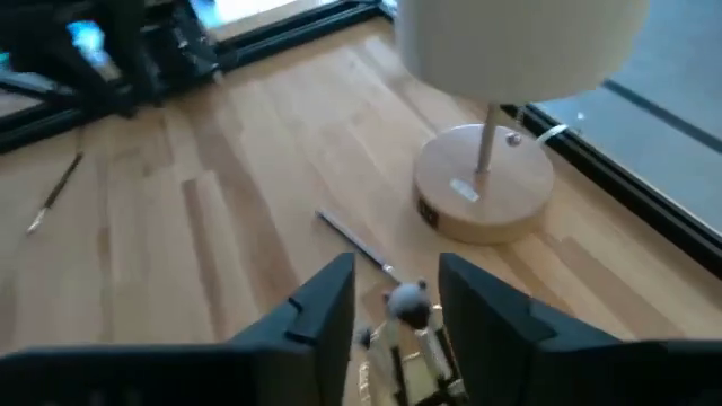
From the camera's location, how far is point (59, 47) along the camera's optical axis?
0.232 metres

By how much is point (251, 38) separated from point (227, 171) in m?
0.319

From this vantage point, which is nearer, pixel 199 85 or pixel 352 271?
pixel 352 271

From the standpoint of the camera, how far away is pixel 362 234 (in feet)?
1.231

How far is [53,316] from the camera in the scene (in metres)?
0.359

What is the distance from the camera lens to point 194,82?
0.590 metres

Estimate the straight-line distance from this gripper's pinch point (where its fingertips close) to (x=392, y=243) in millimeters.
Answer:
256

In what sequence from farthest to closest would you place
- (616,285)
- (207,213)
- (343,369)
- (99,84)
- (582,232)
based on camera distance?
(207,213) > (582,232) > (616,285) > (99,84) > (343,369)

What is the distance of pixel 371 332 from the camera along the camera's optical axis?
12.22 inches

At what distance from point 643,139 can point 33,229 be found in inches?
78.17

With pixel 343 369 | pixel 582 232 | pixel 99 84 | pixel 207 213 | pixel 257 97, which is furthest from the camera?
pixel 257 97

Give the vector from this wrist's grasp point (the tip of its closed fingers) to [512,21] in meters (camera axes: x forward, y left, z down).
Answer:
(0.075, -0.063, -0.111)

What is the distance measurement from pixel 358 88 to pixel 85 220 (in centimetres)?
39.2

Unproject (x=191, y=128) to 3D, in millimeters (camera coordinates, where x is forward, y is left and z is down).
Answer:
(530, 256, -111)

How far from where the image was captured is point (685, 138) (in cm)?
156.0

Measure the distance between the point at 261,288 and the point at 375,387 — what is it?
141 millimetres

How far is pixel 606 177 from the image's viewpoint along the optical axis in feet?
1.204

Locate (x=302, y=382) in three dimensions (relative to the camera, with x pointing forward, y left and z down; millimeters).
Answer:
(50, 9, 24)

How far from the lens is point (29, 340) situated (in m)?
0.346

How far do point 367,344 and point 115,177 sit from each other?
1.329 feet

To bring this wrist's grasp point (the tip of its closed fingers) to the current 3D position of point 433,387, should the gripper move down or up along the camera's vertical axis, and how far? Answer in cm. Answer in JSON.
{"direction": "down", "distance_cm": 11.9}

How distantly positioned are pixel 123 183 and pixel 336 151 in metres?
0.281

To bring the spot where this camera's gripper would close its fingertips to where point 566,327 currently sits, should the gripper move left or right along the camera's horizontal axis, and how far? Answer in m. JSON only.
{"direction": "right", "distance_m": 0.024}

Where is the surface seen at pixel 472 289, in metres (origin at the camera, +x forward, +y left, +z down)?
(0.080, -0.023, 0.019)

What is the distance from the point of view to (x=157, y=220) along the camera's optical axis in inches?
16.66

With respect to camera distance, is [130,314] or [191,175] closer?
[130,314]

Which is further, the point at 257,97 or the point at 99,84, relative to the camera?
the point at 257,97
